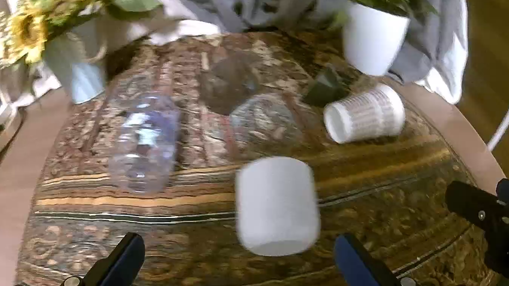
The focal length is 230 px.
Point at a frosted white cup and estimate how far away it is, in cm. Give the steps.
Location: (276, 197)
Edges: (236, 207), (317, 205)
Span in the image = sqrt((317 - 236)**2 + (207 - 205)**2) = 81 px
Physical span ~ 6.4 cm
Depth = focal length * physical span / span in the image = 230 * 6.4 / 81 = 18.2 cm
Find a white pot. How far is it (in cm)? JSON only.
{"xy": [373, 35], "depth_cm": 33.8}
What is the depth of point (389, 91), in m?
0.25
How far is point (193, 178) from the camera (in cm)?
26.2
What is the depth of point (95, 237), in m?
0.22
